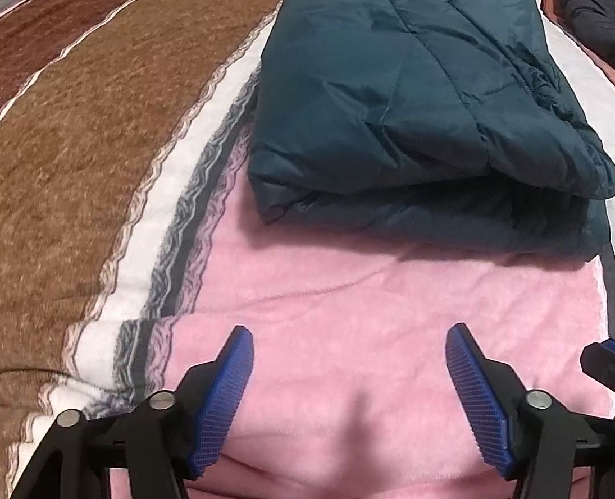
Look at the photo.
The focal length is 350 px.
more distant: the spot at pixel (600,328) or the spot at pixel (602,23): the spot at pixel (602,23)
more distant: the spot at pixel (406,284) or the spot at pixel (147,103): the spot at pixel (147,103)
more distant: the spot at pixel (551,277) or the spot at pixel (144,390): the spot at pixel (551,277)
